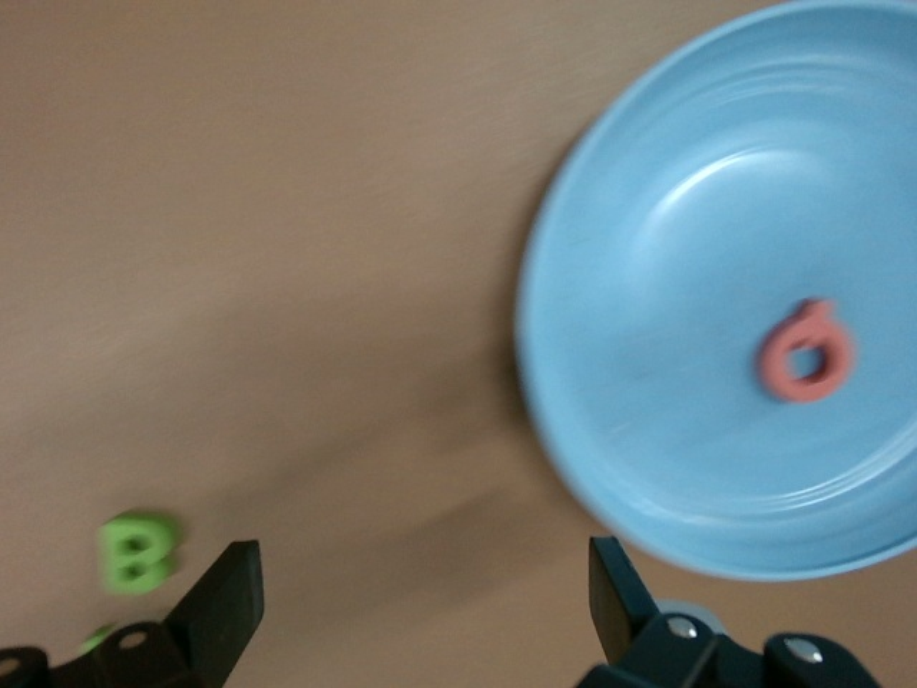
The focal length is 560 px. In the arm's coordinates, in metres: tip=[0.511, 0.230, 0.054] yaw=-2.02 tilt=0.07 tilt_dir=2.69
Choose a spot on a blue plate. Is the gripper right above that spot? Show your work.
Blue plate: pixel (742, 187)
Going straight down, the gripper lands at: (433, 467)
Error right in the picture ≈ 0.114 m
Error up in the picture ≈ 0.107 m
Picture right, in the arm's axes = (cos(yaw), sin(yaw)) = (cos(-2.02), sin(-2.02)) = (-0.434, -0.901)
Picture up, in the arm's axes = (-sin(yaw), cos(yaw)) = (0.901, -0.434)
Move = error right × picture right + error up × picture up = 0.114 × (-0.434, -0.901) + 0.107 × (0.901, -0.434) = (0.047, -0.149) m
New position = tip + move = (0.511, 0.230) + (0.047, -0.149) = (0.558, 0.081) m
Length of the move = √(0.047² + (-0.149)²) = 0.156 m
Lined up (within 0.02 m)? 0.156 ≥ 0.02, so no
